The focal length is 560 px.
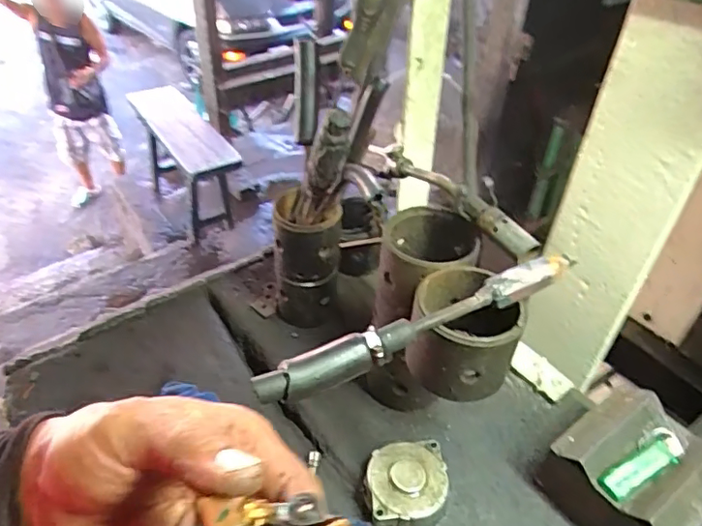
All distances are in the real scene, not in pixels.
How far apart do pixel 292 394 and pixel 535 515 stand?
32.6cm

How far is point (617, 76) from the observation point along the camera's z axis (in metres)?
0.63

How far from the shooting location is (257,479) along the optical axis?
7.11 inches

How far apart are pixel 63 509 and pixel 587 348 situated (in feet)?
2.46

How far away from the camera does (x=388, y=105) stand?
2.570 feet

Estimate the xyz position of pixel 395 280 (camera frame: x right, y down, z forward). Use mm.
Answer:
(42, 17, 545)

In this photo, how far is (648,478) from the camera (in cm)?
52.0

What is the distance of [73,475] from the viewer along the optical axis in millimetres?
210

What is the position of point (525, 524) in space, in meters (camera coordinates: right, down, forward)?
(0.169, 0.256, 0.567)

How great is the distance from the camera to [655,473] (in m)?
0.52

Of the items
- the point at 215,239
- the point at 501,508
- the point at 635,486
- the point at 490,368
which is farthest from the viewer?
the point at 215,239

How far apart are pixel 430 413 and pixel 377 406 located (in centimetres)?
6.6

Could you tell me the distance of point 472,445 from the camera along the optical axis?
0.63 meters

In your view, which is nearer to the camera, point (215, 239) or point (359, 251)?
point (359, 251)

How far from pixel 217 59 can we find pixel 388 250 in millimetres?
2345

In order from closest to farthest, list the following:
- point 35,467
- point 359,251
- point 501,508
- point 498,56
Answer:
point 35,467, point 501,508, point 359,251, point 498,56

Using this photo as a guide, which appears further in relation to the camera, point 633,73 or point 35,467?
point 633,73

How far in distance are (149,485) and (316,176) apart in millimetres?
381

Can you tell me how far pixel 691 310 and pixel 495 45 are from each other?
1.18m

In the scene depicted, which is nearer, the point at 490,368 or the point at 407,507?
the point at 490,368

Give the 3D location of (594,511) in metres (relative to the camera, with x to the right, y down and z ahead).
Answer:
(0.233, 0.241, 0.565)

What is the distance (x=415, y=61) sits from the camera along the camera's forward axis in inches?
23.67

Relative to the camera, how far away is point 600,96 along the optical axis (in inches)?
25.92
